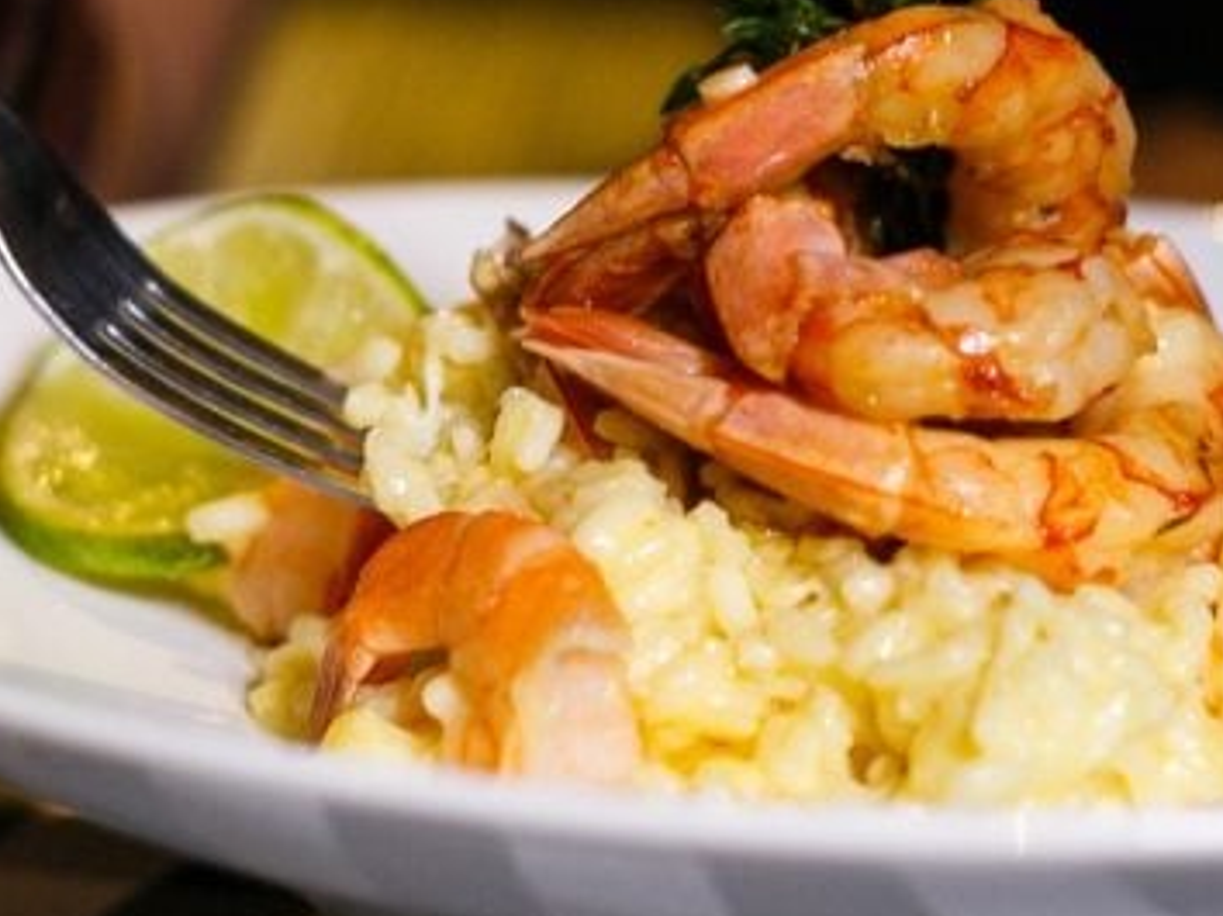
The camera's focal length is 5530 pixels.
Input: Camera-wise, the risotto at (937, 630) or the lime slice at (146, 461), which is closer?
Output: For the risotto at (937, 630) versus the lime slice at (146, 461), closer to the camera is the risotto.
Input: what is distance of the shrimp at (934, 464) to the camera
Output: Seen from the camera, the shrimp at (934, 464) lies at a depth of 50.6 centimeters.
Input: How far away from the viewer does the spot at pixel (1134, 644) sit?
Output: The spot at pixel (1134, 644) sits 49.2 centimeters from the camera.
